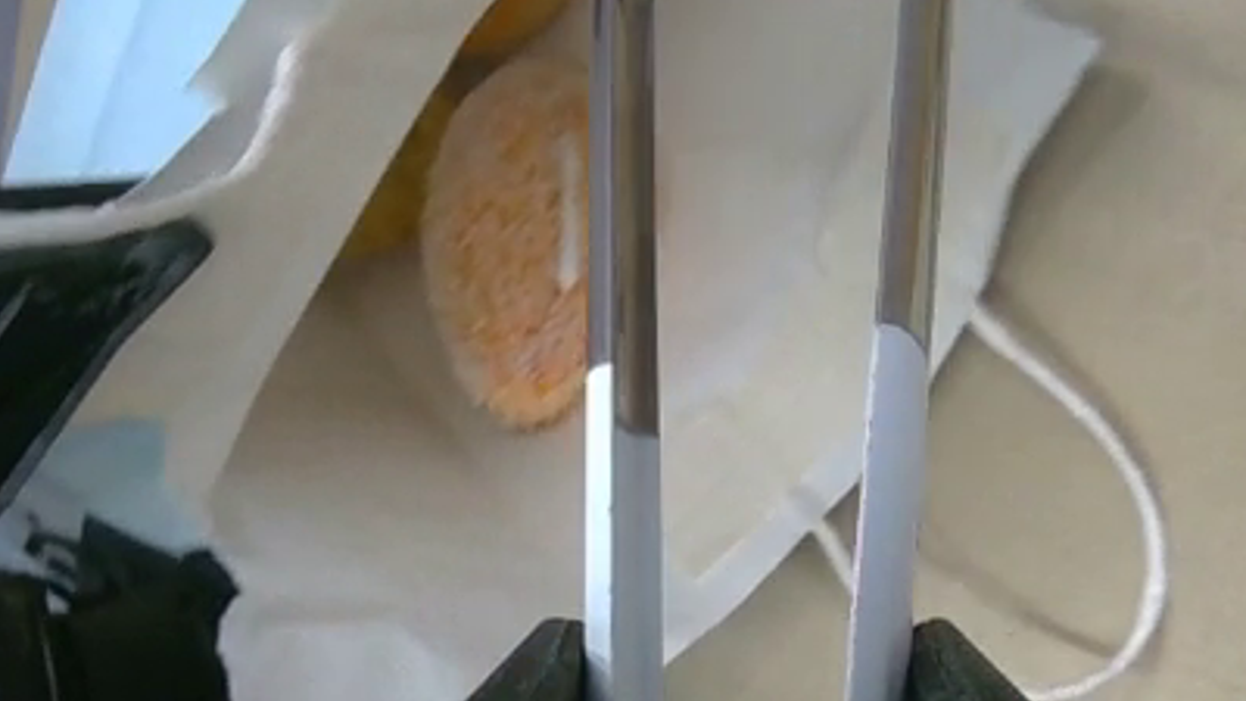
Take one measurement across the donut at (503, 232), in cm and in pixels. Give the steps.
Real size: about 11.3 cm
Opposite edges: (503, 422), (507, 66)
Size in pixels = sqrt((507 - 503)^2 + (422 - 66)^2) = 356 px
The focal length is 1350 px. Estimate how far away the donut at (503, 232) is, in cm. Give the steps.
Distance = focal length * real size / size in pixels = 1350 * 11.3 / 356 = 42.9 cm
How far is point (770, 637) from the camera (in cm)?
41.1
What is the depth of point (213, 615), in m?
0.567
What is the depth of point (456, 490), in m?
0.474
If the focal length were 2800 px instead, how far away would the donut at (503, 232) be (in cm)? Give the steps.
Distance = focal length * real size / size in pixels = 2800 * 11.3 / 356 = 88.9 cm
